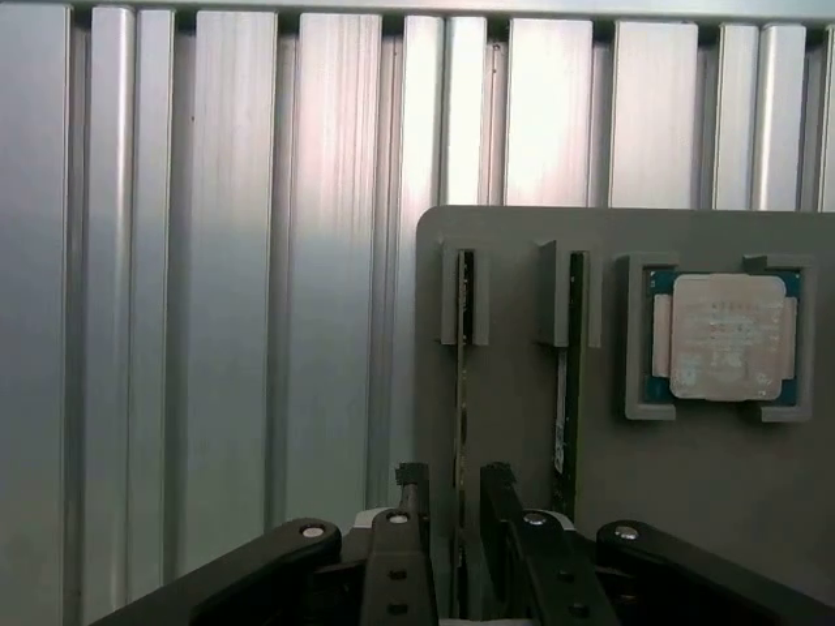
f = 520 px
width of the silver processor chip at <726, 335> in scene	4.3 cm.
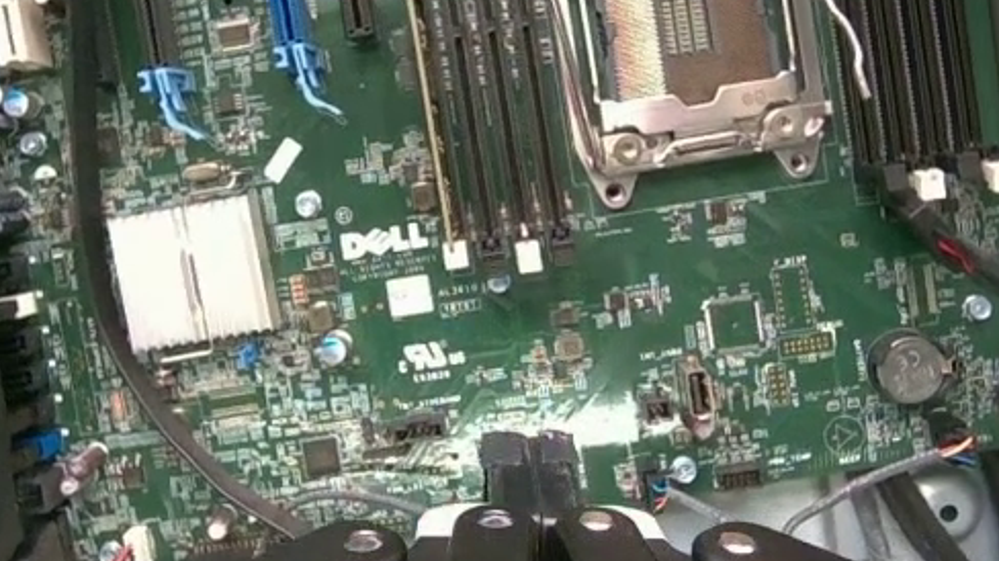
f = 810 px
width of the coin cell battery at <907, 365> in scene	2.5 cm.
